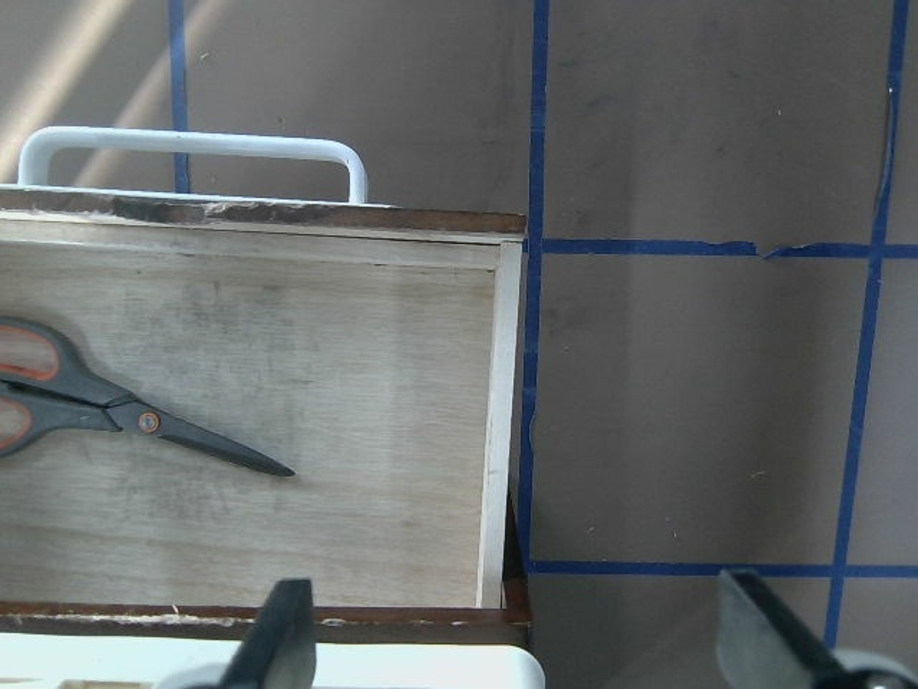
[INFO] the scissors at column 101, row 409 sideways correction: 20.5 centimetres left
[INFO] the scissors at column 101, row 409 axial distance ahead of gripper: 19.1 centimetres
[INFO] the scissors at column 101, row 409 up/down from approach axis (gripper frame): 0.5 centimetres up
